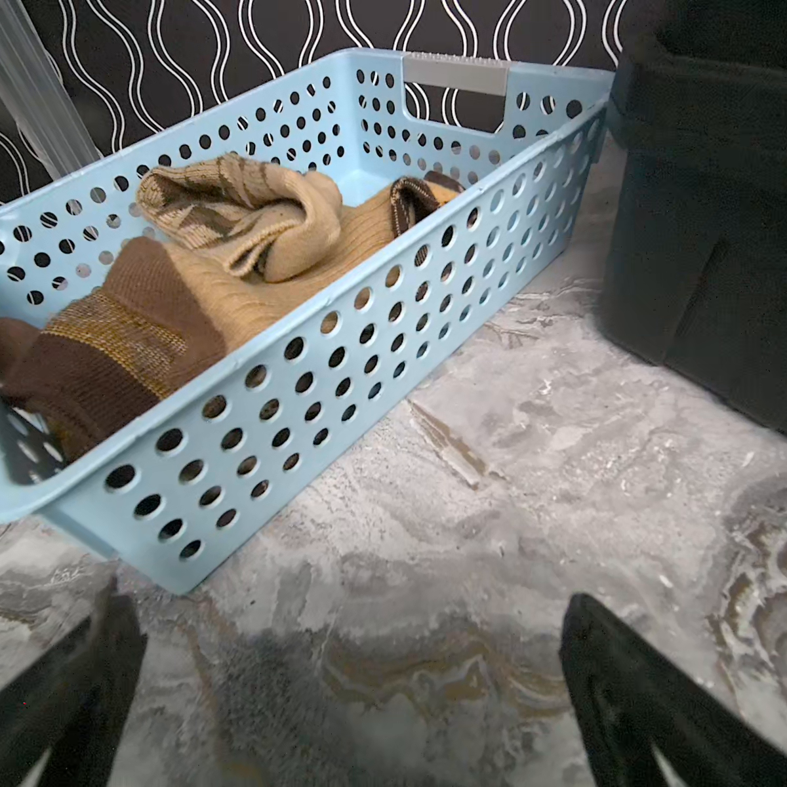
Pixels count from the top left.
Operator: Before grasping the light-blue basket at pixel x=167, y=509, does the gripper need to go left? Reply YES or NO.
Robot: YES
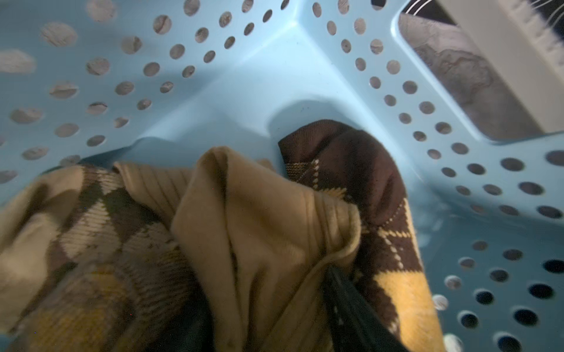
Operator: Before grasping the light blue perforated plastic basket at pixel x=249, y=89, does the gripper need to go left? Reply YES or NO.
Robot: YES
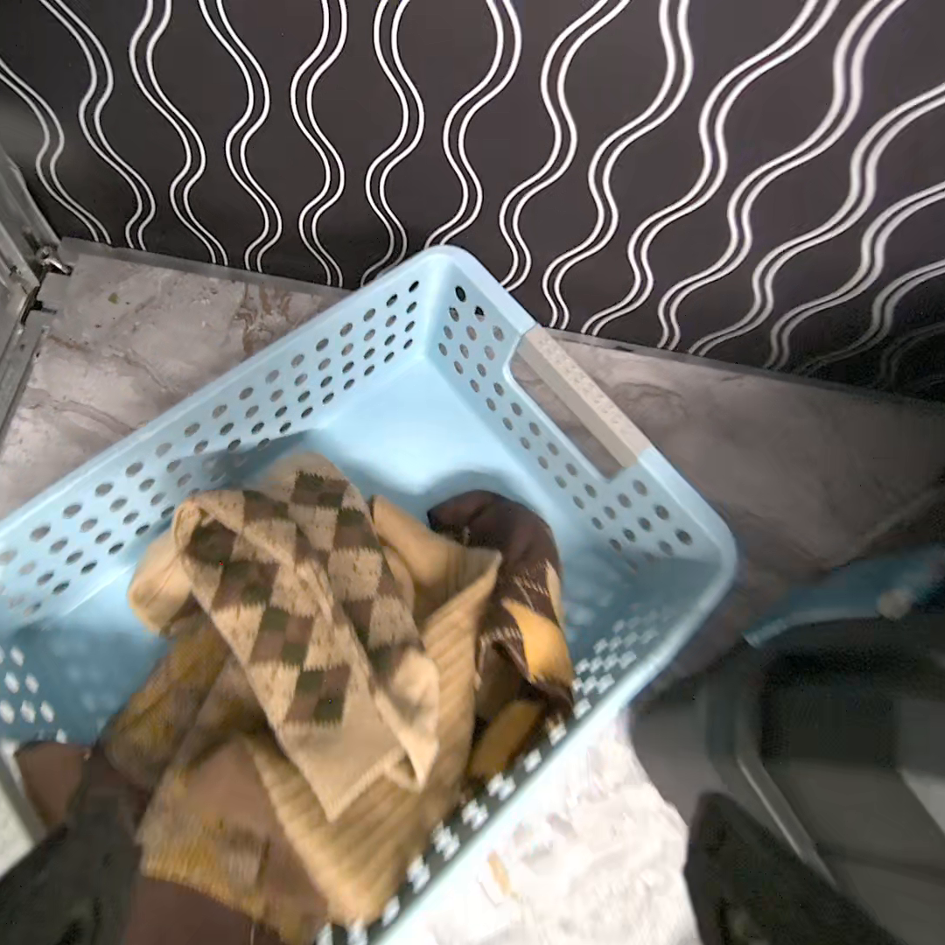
Operator: Before grasping the light-blue basket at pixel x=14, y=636, does the gripper need to go left? Reply YES or NO.
Robot: YES
